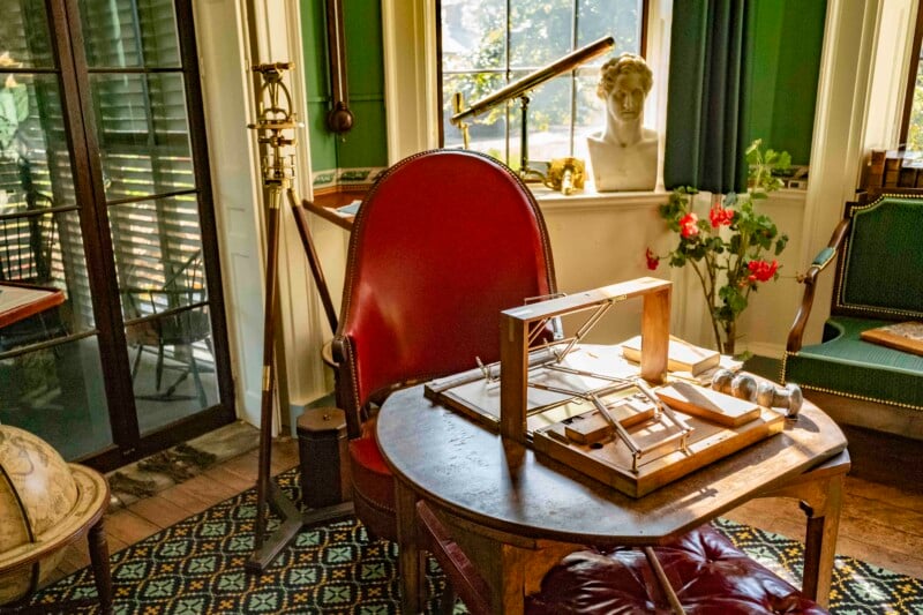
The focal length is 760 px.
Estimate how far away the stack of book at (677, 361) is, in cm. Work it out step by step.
Edges: (626, 340), (738, 370)
Actual size ≈ 25.5 cm
Size in the image = √((738 − 626)² + (370 − 340)²) = 116 px
Distance from the camera = focal length × actual size / size in the image = 760 × 25.5 / 116 = 167.1 cm
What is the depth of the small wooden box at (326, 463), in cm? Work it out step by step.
Edges: (318, 407), (324, 507)
Actual size ≈ 32.4 cm
Size in the image = √((324 − 318)² + (507 − 407)²) = 100 px
Distance from the camera = focal length × actual size / size in the image = 760 × 32.4 / 100 = 246.2 cm
